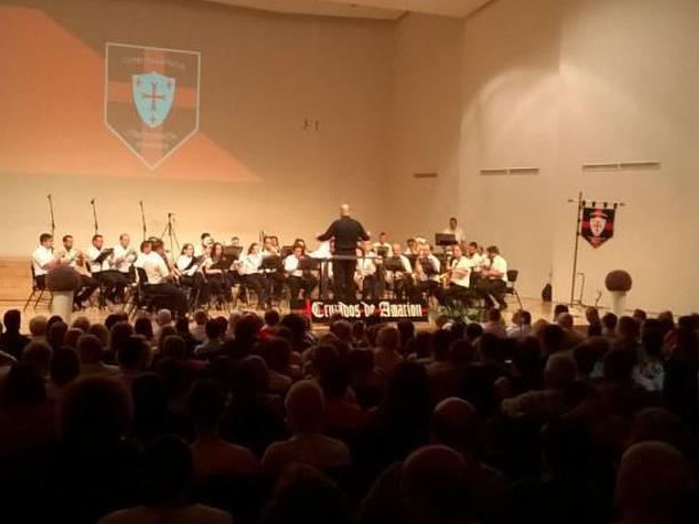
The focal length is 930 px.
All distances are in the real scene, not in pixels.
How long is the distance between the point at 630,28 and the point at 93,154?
995cm

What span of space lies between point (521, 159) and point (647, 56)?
135 inches

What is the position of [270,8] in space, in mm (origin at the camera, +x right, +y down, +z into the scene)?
(-1670, -5339, 19546)

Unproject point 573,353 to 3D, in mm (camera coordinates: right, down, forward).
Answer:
(1339, 551, 5671)

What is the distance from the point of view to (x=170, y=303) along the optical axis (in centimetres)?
1293

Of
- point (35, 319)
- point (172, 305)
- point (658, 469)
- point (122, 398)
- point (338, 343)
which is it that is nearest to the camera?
point (658, 469)

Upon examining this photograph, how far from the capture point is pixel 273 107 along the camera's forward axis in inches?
780

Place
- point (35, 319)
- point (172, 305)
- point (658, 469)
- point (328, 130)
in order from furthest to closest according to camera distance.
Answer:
point (328, 130)
point (172, 305)
point (35, 319)
point (658, 469)

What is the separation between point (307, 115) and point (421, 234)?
3.58 metres

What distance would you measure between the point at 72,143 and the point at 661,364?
13.7 meters

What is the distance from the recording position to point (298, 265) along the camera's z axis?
48.0 ft

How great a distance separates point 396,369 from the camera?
4.15 m

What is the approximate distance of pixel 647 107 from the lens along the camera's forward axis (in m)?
14.6

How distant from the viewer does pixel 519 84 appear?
1750cm

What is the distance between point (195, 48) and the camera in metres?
18.8

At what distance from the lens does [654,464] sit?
103 inches

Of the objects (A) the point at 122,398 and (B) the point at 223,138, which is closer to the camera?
(A) the point at 122,398

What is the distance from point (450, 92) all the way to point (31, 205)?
28.6ft

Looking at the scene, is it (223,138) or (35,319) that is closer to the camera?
(35,319)

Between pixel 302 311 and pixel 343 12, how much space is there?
985 centimetres

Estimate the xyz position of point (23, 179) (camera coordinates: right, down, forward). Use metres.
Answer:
(-6.13, -1.56, 17.17)

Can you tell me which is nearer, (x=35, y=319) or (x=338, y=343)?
(x=338, y=343)

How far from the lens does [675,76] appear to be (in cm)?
1421
